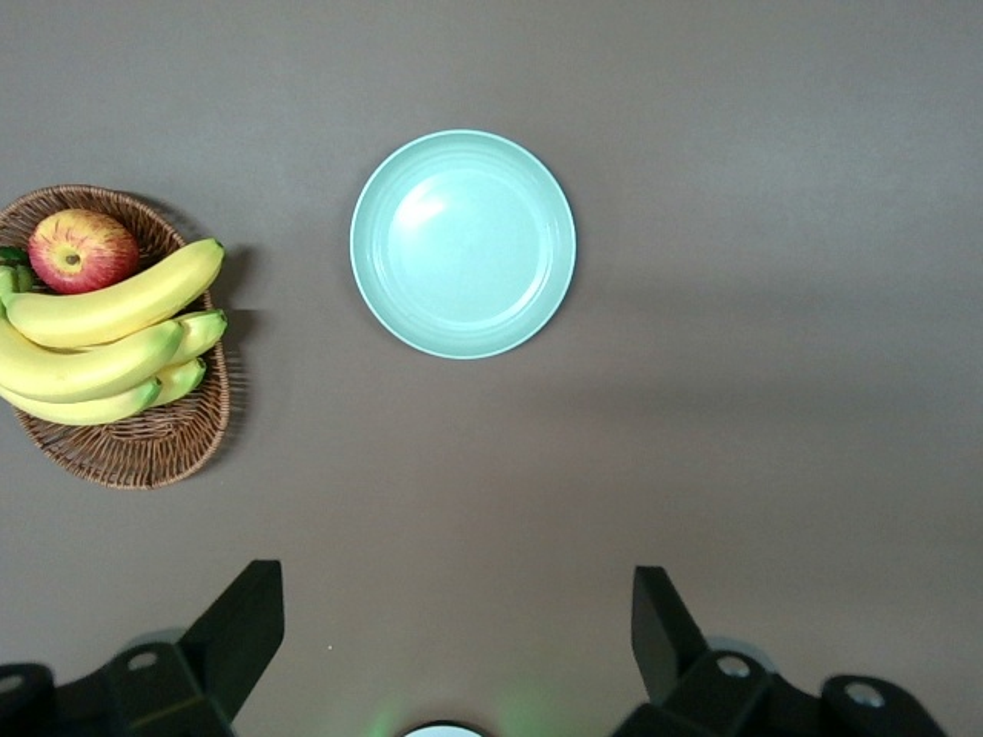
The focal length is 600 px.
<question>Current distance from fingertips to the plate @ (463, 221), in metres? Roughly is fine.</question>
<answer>Approximately 0.42 m</answer>
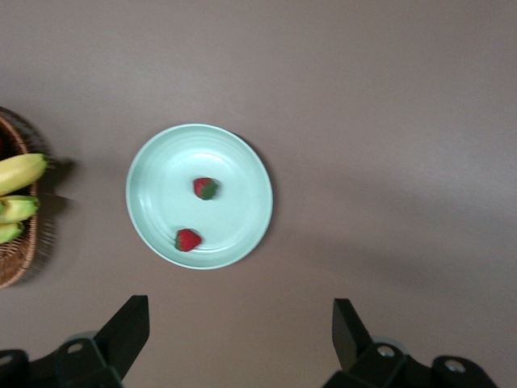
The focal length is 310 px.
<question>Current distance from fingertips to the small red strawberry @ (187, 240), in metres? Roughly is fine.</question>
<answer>Approximately 0.28 m</answer>
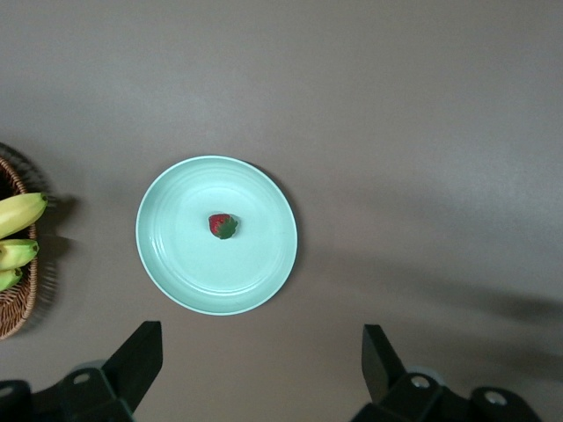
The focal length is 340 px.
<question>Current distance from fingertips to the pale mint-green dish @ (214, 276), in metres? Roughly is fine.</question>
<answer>Approximately 0.29 m</answer>
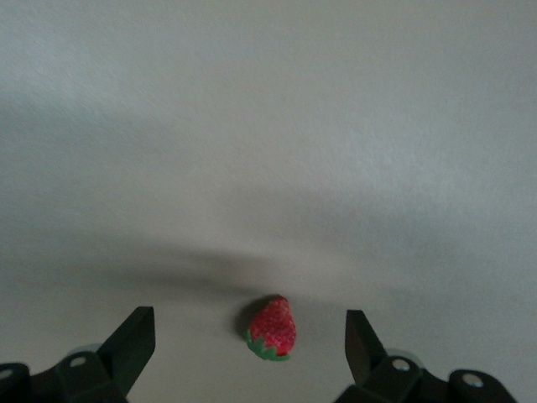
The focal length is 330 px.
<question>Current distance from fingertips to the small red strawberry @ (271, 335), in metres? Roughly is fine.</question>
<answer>Approximately 0.03 m</answer>
